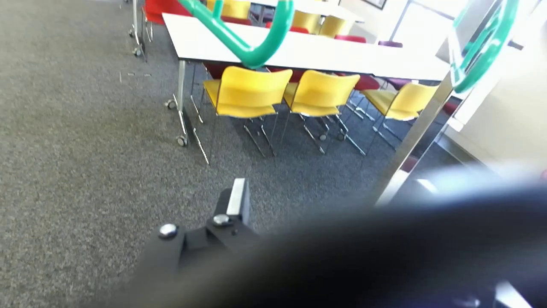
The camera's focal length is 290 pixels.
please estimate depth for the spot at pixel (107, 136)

2.09 metres, roughly.

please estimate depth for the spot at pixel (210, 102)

2.77 metres, roughly.

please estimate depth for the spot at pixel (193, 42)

1.88 metres, roughly.

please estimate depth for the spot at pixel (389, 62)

2.66 metres, roughly.

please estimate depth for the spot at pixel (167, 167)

2.00 metres, roughly.

